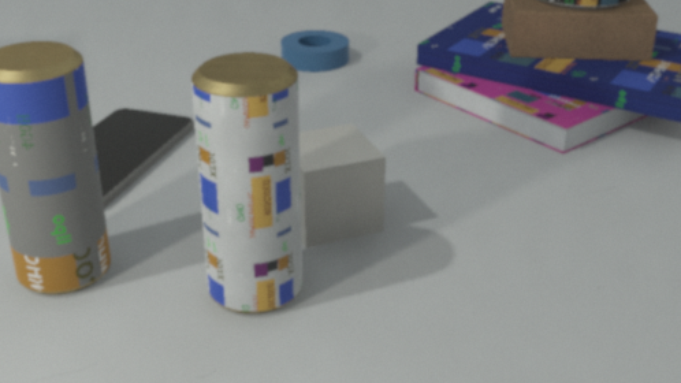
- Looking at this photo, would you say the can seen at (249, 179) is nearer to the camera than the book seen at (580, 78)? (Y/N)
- Y
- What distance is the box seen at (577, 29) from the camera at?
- approx. 693 mm
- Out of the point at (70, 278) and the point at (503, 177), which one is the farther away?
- the point at (503, 177)
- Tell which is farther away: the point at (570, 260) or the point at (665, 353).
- the point at (570, 260)
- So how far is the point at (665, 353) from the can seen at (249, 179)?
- approx. 229 mm
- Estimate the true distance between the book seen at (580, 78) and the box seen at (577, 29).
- approx. 49 mm
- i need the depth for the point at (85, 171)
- approx. 462 mm
